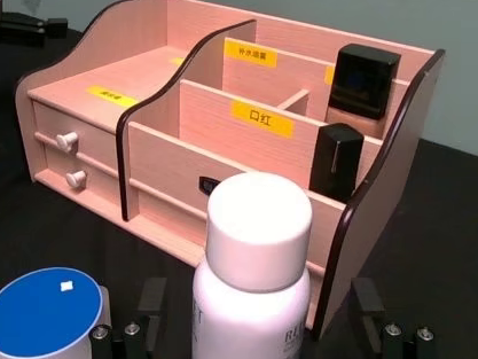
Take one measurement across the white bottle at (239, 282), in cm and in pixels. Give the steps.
Actual size: about 4.1 cm
Endpoints: (194, 281), (308, 284)
Size in pixels = sqrt((308 - 194)^2 + (284 - 281)^2) = 114 px
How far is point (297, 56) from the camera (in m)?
0.349
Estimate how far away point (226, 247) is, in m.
0.144
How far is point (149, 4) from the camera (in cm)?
44.5
